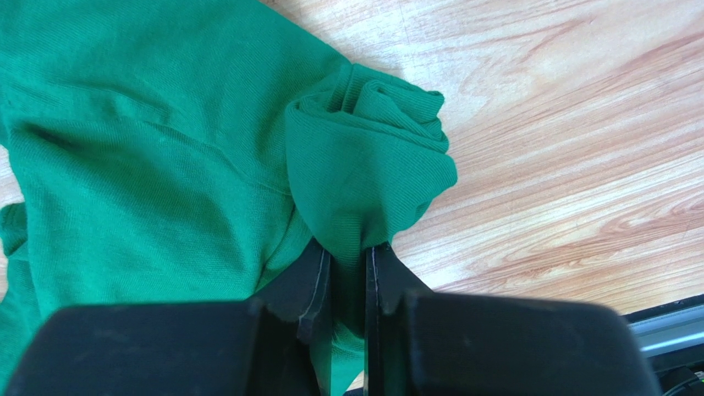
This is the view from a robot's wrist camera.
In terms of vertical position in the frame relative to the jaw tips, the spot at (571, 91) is further up.
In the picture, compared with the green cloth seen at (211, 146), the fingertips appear lower.
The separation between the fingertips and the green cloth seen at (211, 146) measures 6.7 centimetres.
